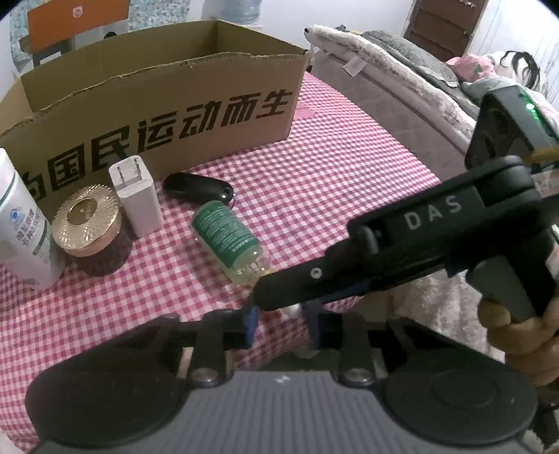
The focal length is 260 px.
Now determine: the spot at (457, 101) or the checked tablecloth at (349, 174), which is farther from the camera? the spot at (457, 101)
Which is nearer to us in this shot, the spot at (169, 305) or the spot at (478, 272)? the spot at (478, 272)
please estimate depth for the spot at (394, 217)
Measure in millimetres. 83 millimetres
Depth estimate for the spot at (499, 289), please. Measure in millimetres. 92 millimetres
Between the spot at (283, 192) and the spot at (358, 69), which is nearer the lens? the spot at (283, 192)
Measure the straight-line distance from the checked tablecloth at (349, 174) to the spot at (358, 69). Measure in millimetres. 524 millimetres
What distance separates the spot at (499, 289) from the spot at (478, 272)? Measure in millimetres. 15 millimetres
